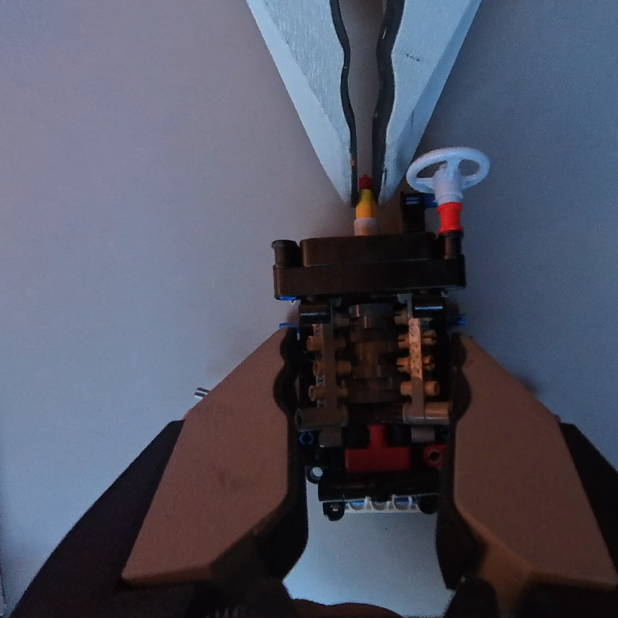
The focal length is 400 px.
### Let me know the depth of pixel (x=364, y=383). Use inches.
5.1 in

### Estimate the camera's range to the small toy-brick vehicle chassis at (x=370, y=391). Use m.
0.128 m

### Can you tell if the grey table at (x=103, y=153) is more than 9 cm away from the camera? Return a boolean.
true

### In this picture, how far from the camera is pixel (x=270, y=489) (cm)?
7.3 cm

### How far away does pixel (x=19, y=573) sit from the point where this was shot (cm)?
17.1 cm

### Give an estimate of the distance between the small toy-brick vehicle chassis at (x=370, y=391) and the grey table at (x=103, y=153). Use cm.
14.2 cm

